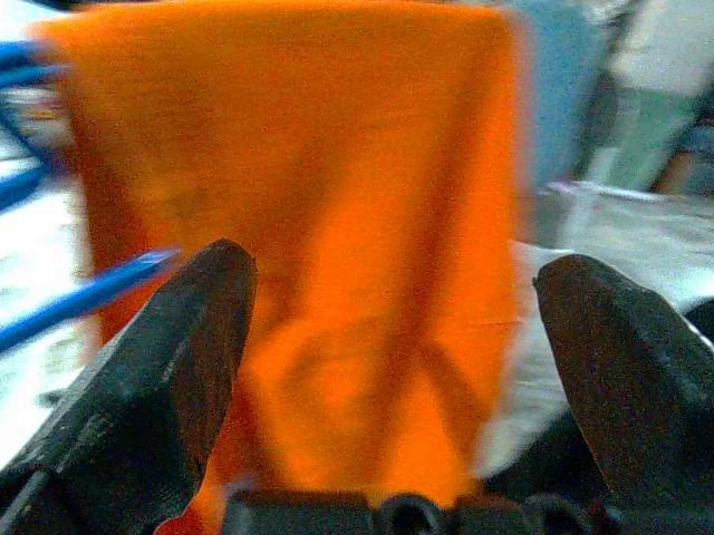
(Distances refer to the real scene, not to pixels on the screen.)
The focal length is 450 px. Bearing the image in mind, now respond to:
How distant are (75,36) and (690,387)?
0.144 meters

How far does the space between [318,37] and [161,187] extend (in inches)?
2.50

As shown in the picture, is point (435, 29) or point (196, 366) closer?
point (196, 366)

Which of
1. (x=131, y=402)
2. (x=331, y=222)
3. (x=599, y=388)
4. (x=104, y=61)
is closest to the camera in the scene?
(x=131, y=402)

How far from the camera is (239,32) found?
0.403 feet

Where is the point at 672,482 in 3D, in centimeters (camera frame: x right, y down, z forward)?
(4.4, 3.0, 6.3)

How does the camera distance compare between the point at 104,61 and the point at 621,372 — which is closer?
the point at 621,372

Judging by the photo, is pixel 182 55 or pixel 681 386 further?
pixel 182 55

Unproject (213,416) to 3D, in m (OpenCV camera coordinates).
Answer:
(-0.024, 0.026, 0.077)

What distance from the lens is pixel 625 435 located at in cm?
7.2

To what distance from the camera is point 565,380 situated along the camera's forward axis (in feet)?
0.302

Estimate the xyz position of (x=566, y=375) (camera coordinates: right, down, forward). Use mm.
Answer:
(43, 23, 92)

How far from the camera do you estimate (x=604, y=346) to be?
0.253ft

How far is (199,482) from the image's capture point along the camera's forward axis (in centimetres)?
7.1

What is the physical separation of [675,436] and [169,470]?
0.231 ft

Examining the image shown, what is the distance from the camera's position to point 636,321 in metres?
0.071

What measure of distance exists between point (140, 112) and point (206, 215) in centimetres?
3.5

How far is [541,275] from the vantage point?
10.5 cm

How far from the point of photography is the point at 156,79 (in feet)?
0.394

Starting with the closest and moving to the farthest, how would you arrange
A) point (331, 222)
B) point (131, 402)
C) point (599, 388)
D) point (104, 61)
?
point (131, 402) → point (599, 388) → point (104, 61) → point (331, 222)

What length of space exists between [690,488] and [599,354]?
0.023 m

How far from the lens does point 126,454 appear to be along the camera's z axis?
58 mm
